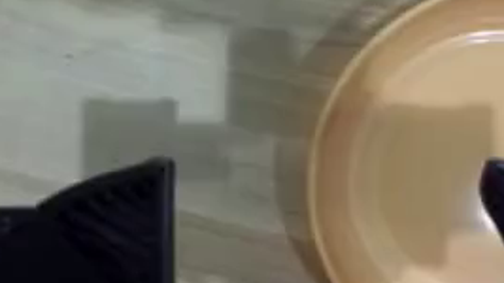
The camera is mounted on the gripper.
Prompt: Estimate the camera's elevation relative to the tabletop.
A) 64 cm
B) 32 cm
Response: B)

